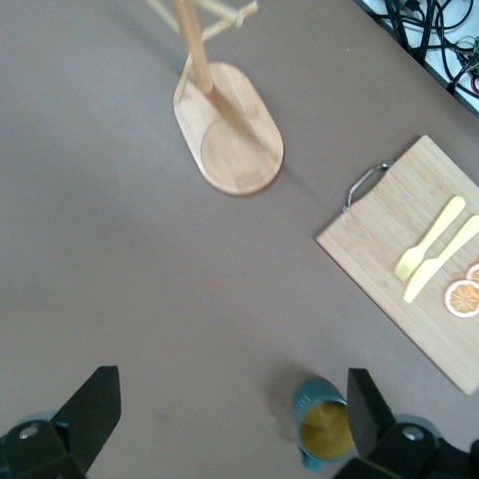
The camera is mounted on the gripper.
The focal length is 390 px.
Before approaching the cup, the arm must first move 10 cm right and 22 cm down.
